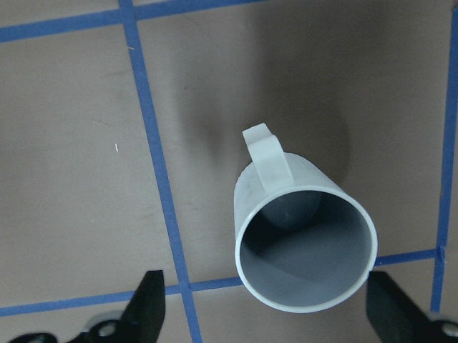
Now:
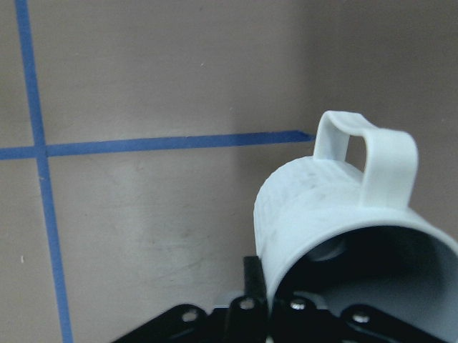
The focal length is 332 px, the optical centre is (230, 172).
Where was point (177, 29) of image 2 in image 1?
out of view
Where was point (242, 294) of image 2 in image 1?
on the gripper
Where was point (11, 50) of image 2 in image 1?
out of view
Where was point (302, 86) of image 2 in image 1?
out of view
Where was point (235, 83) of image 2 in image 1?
out of view
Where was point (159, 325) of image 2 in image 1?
on the gripper
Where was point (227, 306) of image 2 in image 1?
on the gripper
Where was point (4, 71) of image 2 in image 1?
out of view
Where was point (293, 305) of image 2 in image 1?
on the gripper
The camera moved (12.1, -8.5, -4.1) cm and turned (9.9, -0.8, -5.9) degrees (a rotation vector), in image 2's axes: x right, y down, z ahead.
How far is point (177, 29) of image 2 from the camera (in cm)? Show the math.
Match in image 1: out of view, so can't triangulate
Depth ≈ 26.4 cm
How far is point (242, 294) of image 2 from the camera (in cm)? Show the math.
Match in image 1: it moves with the camera, so can't triangulate
Depth ≈ 12.6 cm
